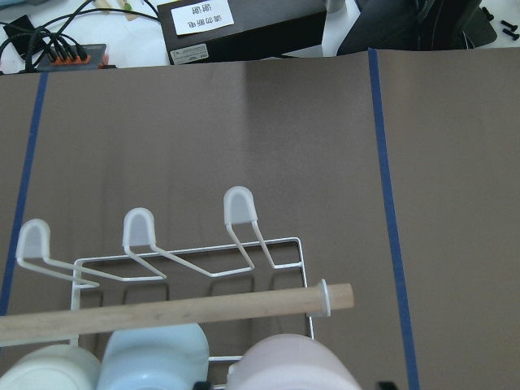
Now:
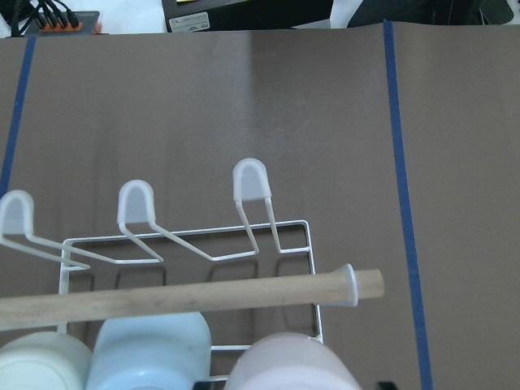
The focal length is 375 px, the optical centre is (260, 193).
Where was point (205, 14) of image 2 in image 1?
[204, 45]
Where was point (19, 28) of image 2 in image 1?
[33, 62]
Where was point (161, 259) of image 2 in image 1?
[164, 276]
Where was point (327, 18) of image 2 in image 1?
[319, 44]
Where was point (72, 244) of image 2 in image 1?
[83, 264]
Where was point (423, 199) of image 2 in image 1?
[408, 215]
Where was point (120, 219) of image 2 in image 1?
[125, 243]
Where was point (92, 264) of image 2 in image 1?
[101, 282]
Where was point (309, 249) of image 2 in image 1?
[302, 264]
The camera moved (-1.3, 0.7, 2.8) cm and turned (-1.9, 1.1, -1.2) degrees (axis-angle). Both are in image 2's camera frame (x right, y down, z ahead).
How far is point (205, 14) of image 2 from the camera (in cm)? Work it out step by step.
Match in image 1: (204, 45)
Lens distortion: small
Without the rotation = (204, 45) rotated by (1.9, -1.1, 1.2) degrees = (199, 29)
Disparity in y = 29 − 14 = 15 px
Pixels from centre = 29 − 193 = -164 px
Depth = (focal length × move down − pixels from centre × move ahead) ÷ disparity = (375 × 0.7 − (-164) × 2.8) ÷ 15 = (262.5 − (-459.2)) ÷ 15 = 721.7 ÷ 15 = 48.1 cm
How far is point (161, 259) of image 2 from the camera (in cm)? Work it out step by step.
Match in image 1: (164, 276)
Lens distortion: small
Without the rotation = (164, 276) rotated by (1.9, -1.1, 1.2) degrees = (155, 261)
Disparity in x = 155 − 161 = -6 px, too small to triangulate
Depth by eye ≈ 33.0 cm
